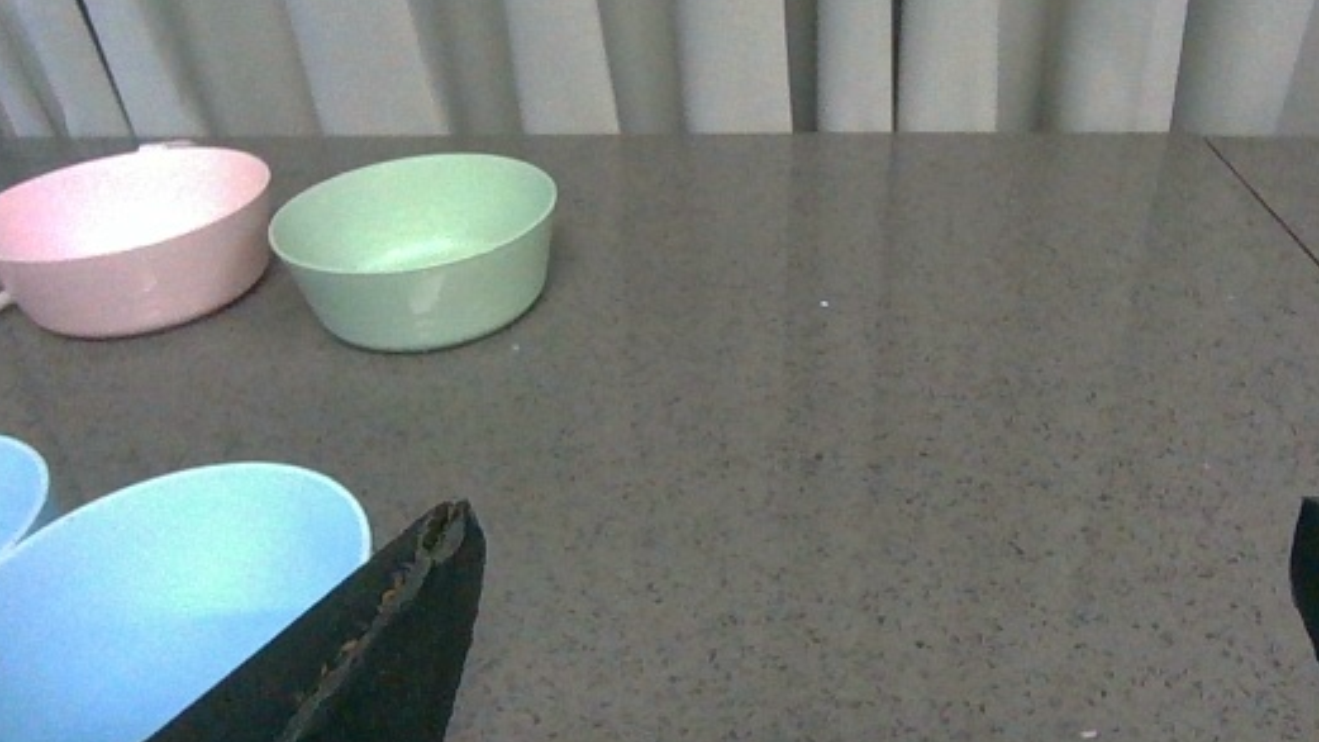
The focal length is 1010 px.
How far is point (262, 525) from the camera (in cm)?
22.8
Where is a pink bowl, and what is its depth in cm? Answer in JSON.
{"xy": [105, 277], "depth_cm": 40.4}
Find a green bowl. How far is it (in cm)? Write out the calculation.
Pixel: (381, 282)
Endpoints: (292, 272), (548, 235)
Span in the image = √((548 − 292)² + (272 − 235)²) = 259 px
Real span ≈ 9.9 cm
Distance from the camera = focal length × real span / span in the image = 1010 × 9.9 / 259 = 38.6 cm
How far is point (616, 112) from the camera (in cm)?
65.1
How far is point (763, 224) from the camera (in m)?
0.52
